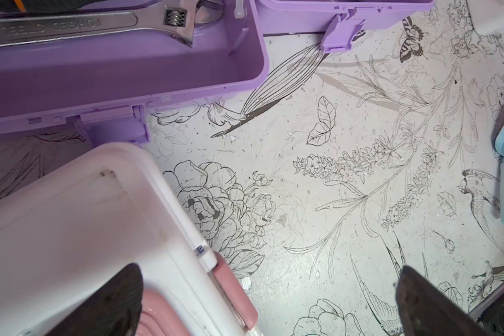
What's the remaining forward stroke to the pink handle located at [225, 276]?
It's 6.1 centimetres.
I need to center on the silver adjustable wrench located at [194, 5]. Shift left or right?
Should be left.
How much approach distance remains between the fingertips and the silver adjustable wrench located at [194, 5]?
Around 24.3 centimetres forward.
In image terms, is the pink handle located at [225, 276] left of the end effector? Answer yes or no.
Yes
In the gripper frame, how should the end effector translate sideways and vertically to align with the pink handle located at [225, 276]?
It's 3.4 centimetres left and 8.4 centimetres down in the gripper's frame.
